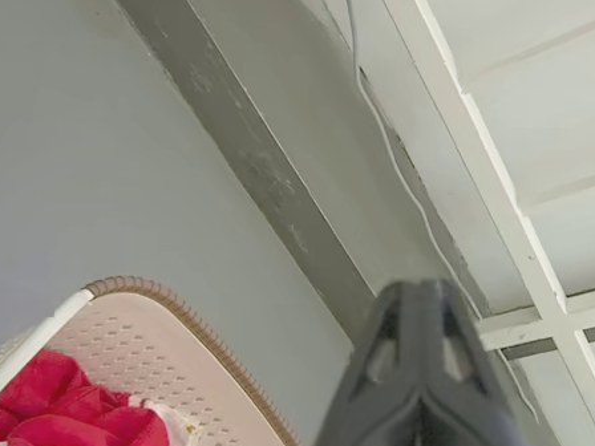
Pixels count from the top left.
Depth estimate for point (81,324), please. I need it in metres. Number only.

0.485

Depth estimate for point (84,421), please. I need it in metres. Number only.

0.503

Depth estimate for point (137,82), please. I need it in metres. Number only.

0.722

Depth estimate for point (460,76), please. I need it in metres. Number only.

0.795

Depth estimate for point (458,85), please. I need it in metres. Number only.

0.790

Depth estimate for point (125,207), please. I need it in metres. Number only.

0.656

